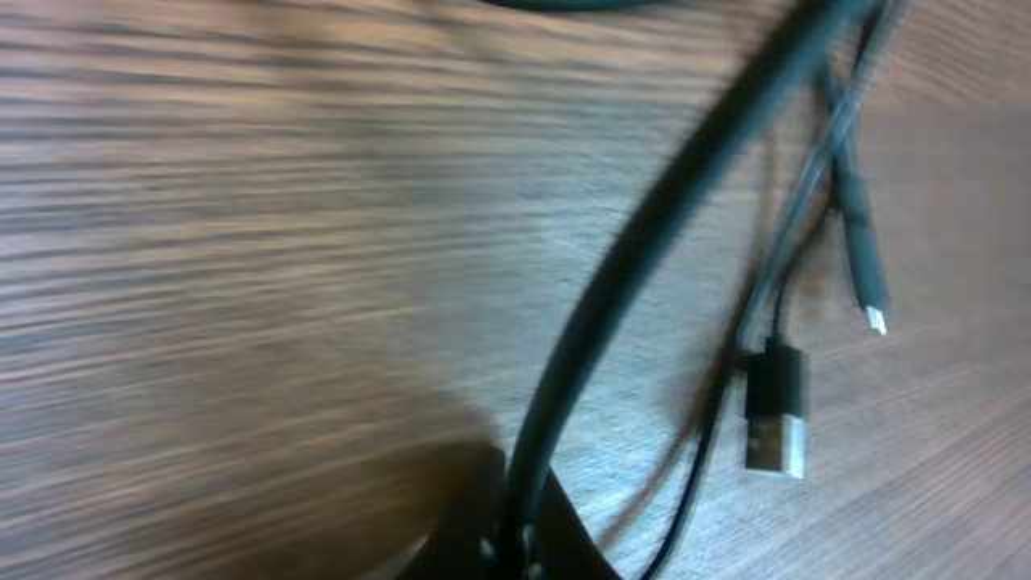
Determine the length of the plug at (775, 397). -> Probably 3.4 cm.
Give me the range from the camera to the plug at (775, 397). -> 12.9 cm.
